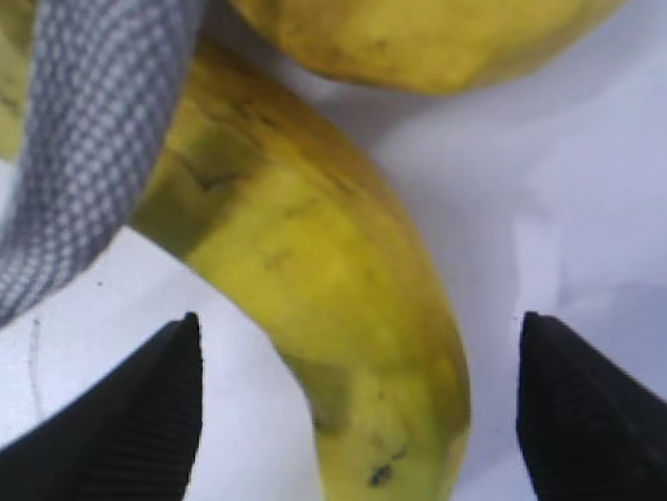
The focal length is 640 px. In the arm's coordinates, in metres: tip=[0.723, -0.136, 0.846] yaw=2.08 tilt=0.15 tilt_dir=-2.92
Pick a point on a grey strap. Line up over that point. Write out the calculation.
Grey strap: at (90, 133)
Where the gripper would land: (358, 360)
Gap right in the image: about -0.033 m
Gap up in the image: about 0.048 m
Image right, in the arm's axes = (cos(yaw), sin(yaw)) = (cos(2.08), sin(2.08)) = (-0.487, 0.873)
Image up, in the arm's axes = (-sin(yaw), cos(yaw)) = (-0.873, -0.487)
Move = gap right * image right + gap up * image up = -0.033 * (-0.487, 0.873) + 0.048 * (-0.873, -0.487) = (-0.026, -0.052) m
Target = tip + move = (0.723, -0.136) + (-0.026, -0.052) = (0.697, -0.188) m
Length of the move = sqrt((-0.026)^2 + (-0.052)^2) = 0.058 m
Lined up before moving (within 0.02 m)? 0.058 >= 0.02, so no
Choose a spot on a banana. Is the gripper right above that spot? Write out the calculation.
Banana: at (298, 264)
Where the gripper would land: (358, 360)
Gap right in the image: about -0.010 m
Gap up in the image: about 0.025 m
Image right, in the arm's axes = (cos(yaw), sin(yaw)) = (cos(2.08), sin(2.08)) = (-0.487, 0.873)
Image up, in the arm's axes = (-sin(yaw), cos(yaw)) = (-0.873, -0.487)
Move = gap right * image right + gap up * image up = -0.010 * (-0.487, 0.873) + 0.025 * (-0.873, -0.487) = (-0.017, -0.021) m
Target = tip + move = (0.723, -0.136) + (-0.017, -0.021) = (0.706, -0.157) m
Length of the move = sqrt((-0.017)^2 + (-0.021)^2) = 0.027 m
Lined up (within 0.02 m)? 0.027 >= 0.02, so no
